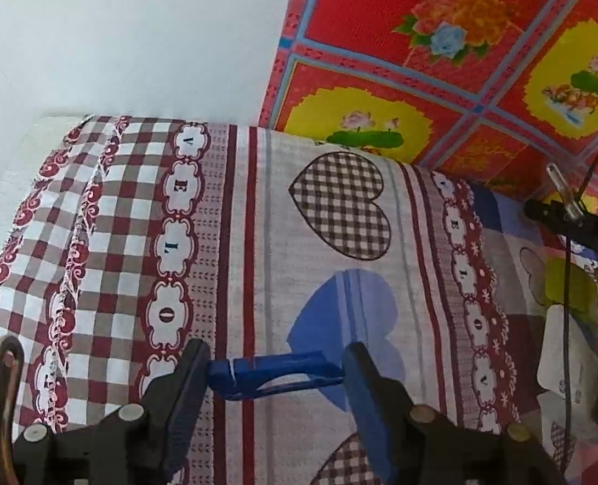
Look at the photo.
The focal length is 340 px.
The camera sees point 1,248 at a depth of 14 cm.
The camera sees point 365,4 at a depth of 15 cm.
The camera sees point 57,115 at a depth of 20 cm.
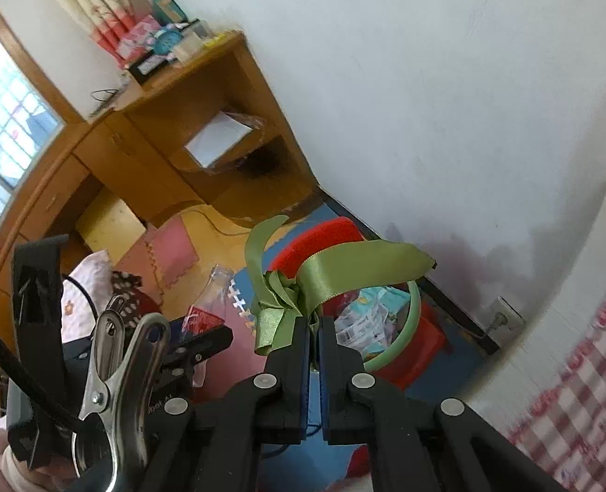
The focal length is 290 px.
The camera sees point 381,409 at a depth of 7 cm.
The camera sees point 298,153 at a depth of 99 cm.
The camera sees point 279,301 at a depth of 13 cm.
